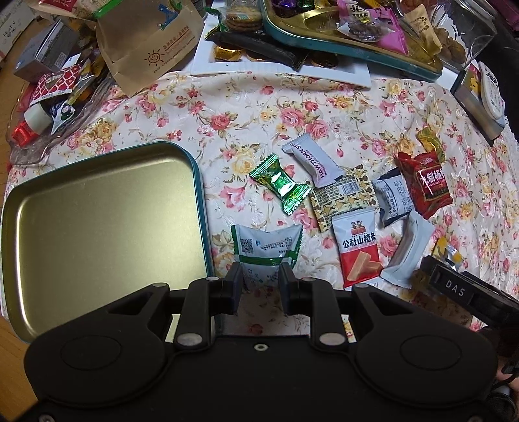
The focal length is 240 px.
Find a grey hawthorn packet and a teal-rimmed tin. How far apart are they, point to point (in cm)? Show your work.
Grey hawthorn packet: pixel (311, 162), depth ~ 22.5 cm
Teal-rimmed tin: pixel (356, 51), depth ~ 23.4 cm
Gap across the image ~ 16.7 cm
Depth gap = 23.4 - 22.5 = 0.9 cm
Distance = sqrt(gap across the image**2 + depth gap**2) = sqrt(16.7**2 + 0.9**2) = 16.7 cm
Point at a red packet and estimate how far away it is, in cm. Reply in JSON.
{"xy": [425, 185], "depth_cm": 21.9}
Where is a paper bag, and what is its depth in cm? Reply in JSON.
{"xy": [146, 42], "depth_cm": 20.7}
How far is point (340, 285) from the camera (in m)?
0.221
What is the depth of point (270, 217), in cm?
23.3
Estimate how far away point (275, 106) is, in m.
0.257
